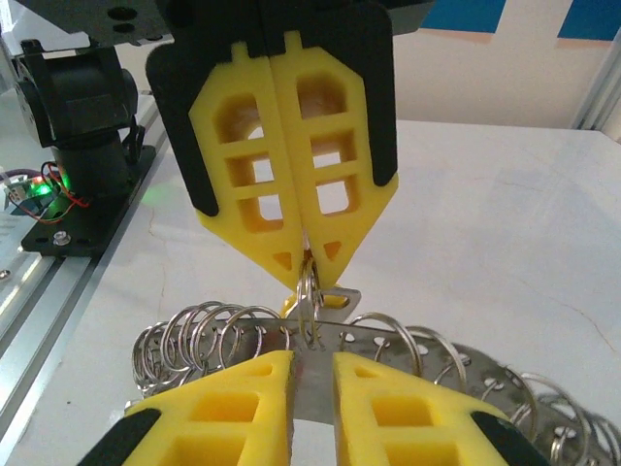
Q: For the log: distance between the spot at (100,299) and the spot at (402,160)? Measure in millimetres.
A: 396 mm
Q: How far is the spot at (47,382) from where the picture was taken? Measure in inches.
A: 9.7 in
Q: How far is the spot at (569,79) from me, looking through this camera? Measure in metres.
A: 0.669 m
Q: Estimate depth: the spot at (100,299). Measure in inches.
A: 11.9 in
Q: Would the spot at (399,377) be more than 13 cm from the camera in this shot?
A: no
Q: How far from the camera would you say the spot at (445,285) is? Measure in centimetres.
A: 33.9 cm
